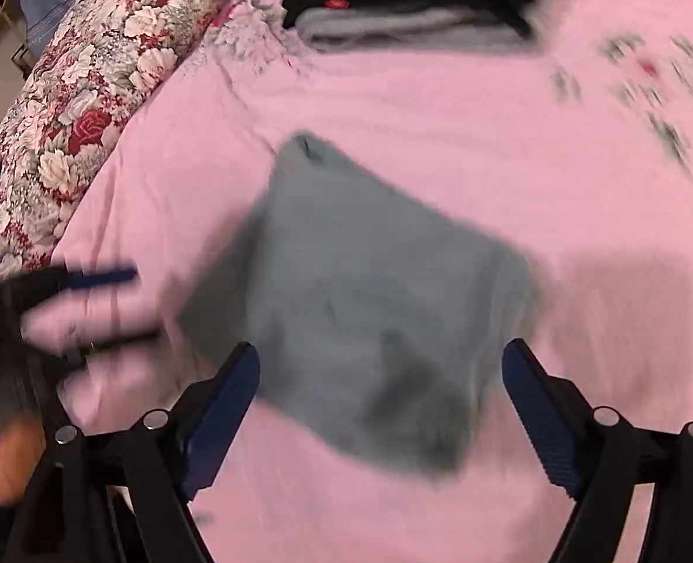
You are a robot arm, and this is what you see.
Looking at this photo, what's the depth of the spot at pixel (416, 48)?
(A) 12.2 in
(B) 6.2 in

(A) 12.2 in

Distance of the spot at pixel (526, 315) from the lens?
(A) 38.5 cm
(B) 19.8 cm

(B) 19.8 cm

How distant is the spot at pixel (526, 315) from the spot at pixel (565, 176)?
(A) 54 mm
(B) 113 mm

(B) 113 mm

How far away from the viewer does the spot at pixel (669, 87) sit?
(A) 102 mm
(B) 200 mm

(B) 200 mm

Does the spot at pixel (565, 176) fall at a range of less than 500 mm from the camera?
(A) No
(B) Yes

(B) Yes

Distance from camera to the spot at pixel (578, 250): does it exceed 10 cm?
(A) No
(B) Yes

(B) Yes

